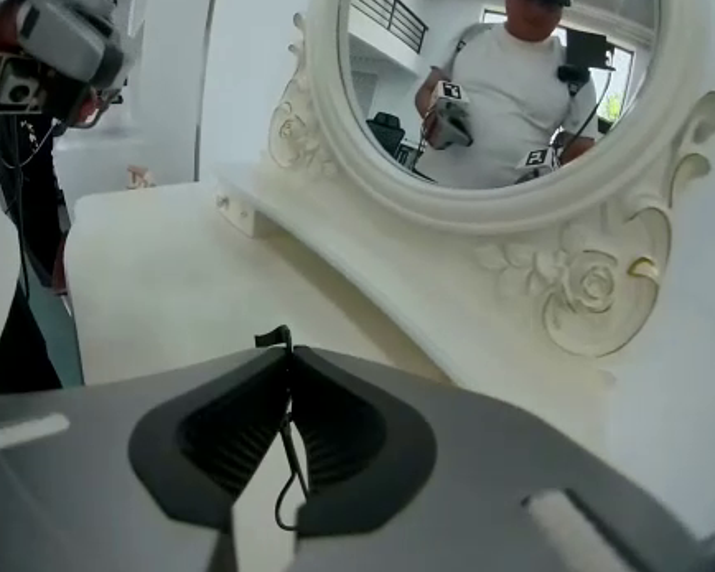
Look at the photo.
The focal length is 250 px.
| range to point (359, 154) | 0.349m |
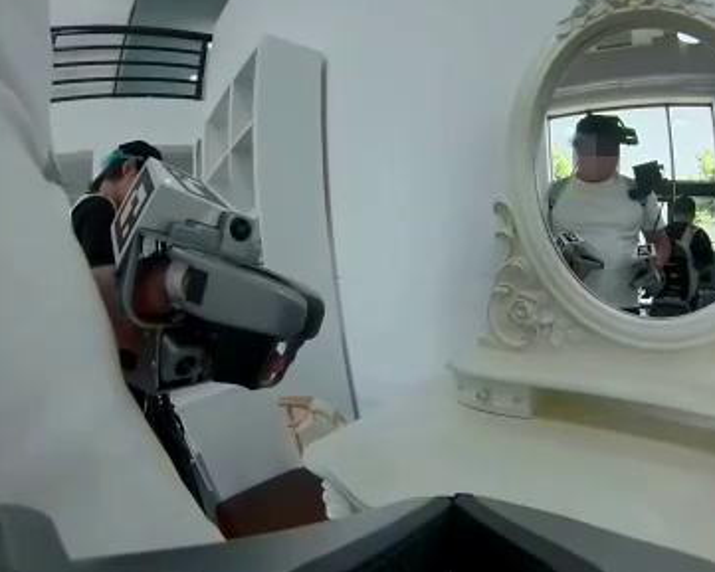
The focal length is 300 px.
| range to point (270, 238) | 1.043m |
